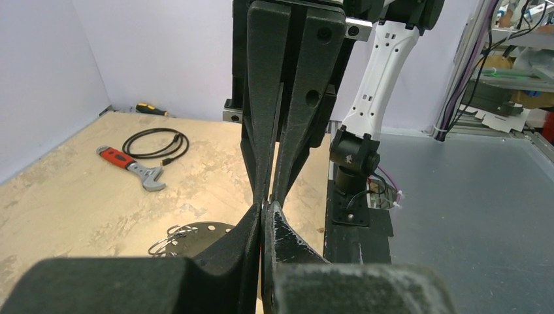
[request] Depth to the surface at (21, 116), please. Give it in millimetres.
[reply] 664 millimetres
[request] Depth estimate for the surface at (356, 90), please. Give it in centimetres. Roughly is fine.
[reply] 77 centimetres
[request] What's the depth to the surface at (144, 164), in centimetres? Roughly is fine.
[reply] 67 centimetres
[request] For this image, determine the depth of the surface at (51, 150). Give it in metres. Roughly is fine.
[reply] 0.72 metres
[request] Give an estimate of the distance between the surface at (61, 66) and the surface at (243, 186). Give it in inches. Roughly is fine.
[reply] 24 inches
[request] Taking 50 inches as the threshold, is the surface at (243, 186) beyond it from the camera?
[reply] No
